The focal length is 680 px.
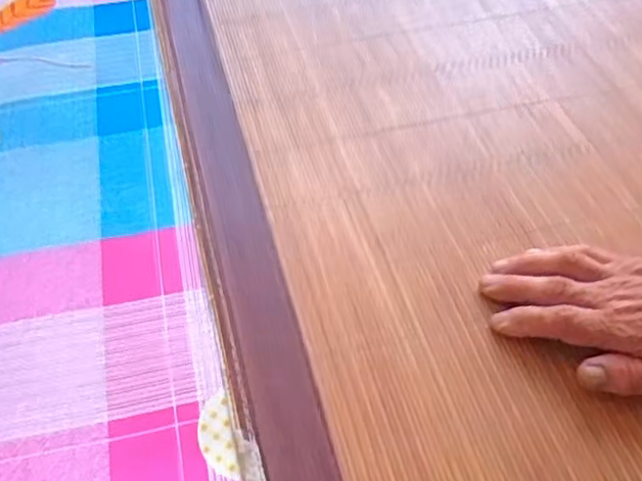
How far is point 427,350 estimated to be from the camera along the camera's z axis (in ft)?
1.399

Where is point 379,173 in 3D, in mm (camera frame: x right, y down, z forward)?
(44, -52, 523)

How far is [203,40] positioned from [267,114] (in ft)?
0.392

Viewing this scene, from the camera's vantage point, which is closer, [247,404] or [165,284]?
[247,404]

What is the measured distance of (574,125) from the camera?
1.824 ft

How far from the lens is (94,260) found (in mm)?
471

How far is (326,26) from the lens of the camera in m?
0.656

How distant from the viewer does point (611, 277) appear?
0.426 meters

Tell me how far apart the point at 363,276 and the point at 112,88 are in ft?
0.972

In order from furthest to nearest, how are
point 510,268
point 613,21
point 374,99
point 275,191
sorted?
point 613,21, point 374,99, point 275,191, point 510,268

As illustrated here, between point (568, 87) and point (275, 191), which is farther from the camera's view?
point (568, 87)

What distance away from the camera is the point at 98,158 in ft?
1.754

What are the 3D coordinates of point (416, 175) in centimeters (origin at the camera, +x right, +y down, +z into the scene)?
(7.2, -5.0, 52.3)

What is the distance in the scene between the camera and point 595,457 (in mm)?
385

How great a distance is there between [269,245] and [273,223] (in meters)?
0.022

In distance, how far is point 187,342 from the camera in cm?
42.8

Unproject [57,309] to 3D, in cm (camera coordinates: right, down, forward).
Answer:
(-17.7, 4.7, 44.5)

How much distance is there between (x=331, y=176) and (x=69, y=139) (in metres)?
0.221

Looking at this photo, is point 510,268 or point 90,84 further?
point 90,84

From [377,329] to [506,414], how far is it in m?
0.091

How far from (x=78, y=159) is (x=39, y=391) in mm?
206

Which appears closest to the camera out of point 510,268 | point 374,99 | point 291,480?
point 291,480

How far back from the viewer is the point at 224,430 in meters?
0.393
